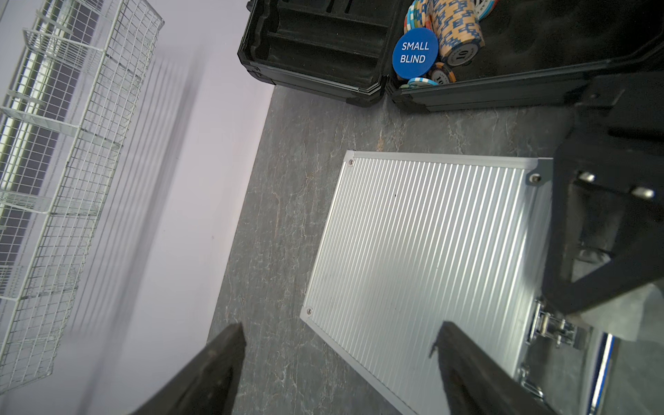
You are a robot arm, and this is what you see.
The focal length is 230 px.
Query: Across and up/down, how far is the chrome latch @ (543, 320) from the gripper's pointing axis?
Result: Right by 15.6cm, down by 6.4cm
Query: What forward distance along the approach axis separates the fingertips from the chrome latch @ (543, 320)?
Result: 5.6cm
